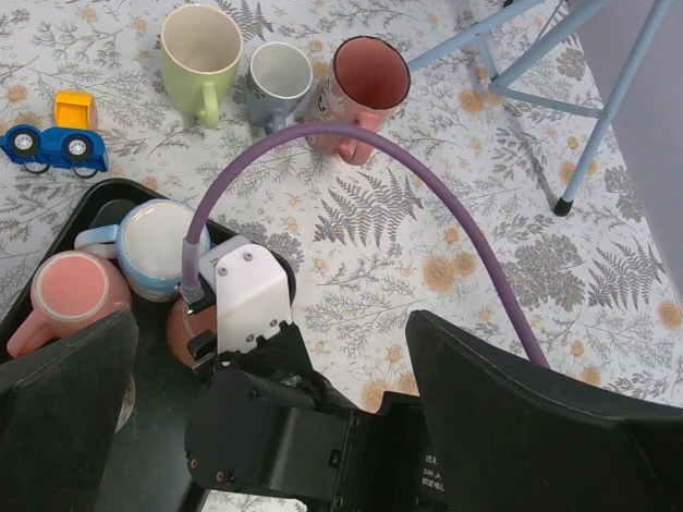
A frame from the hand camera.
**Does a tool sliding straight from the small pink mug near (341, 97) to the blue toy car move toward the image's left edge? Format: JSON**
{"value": "yes"}

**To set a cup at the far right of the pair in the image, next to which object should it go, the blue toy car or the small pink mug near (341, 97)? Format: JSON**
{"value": "the small pink mug"}

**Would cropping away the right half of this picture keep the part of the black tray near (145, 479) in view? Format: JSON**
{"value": "yes"}

